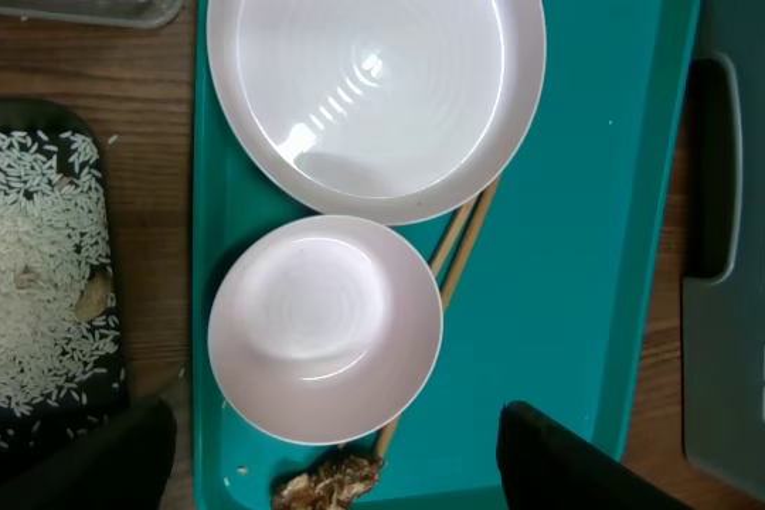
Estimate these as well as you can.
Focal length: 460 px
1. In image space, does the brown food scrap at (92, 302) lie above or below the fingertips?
above
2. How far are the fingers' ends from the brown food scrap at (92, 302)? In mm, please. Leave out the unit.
197
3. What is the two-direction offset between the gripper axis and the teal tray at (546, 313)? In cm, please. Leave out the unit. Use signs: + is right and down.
(14.3, 10.2)
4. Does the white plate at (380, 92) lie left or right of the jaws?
right
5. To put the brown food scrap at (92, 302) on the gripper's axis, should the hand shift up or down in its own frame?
down
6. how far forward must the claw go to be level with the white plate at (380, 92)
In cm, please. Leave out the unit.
20.2
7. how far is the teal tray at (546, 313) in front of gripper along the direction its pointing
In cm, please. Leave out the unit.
19.5
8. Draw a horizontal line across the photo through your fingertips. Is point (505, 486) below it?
yes
